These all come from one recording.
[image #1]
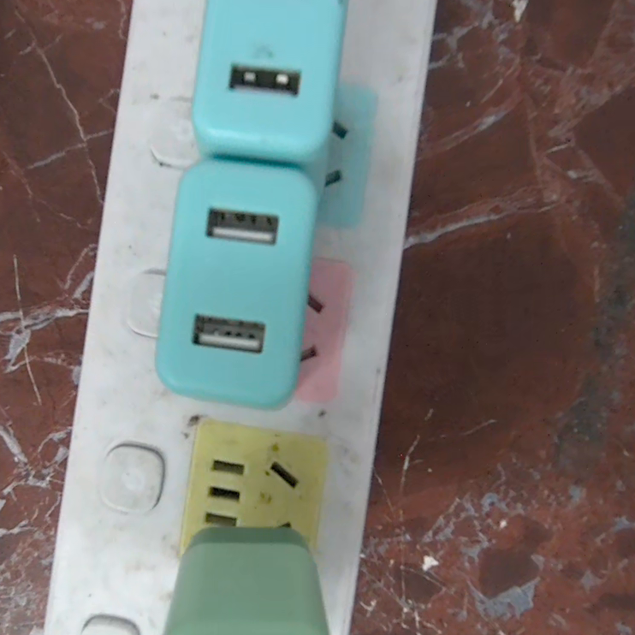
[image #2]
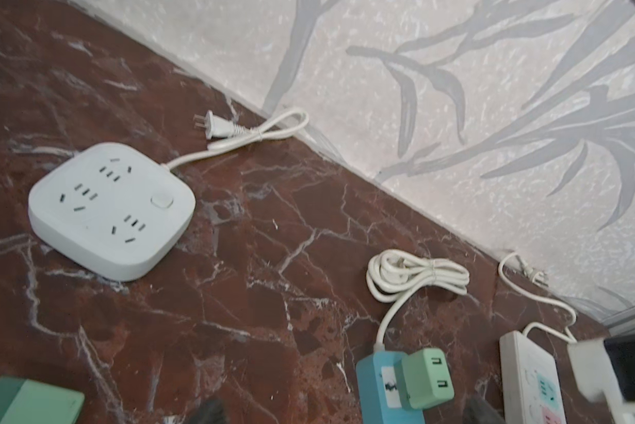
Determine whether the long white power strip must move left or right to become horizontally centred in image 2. Left.
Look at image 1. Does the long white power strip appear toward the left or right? Left.
